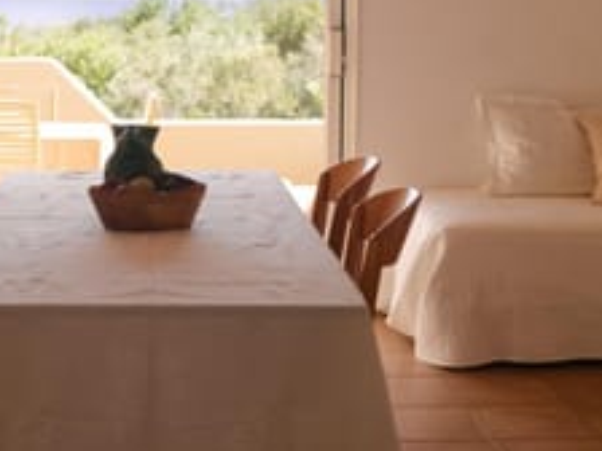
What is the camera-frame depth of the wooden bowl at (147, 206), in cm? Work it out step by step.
Opposite edges: (88, 196), (206, 190)
Actual size across the view ≈ 28.7 cm
Size in pixels = √((206 - 88)² + (196 - 190)²) = 118 px
Focal length ≈ 1240 px
Depth = focal length · actual size / size in pixels = 1240 · 28.7 / 118 = 301.6 cm
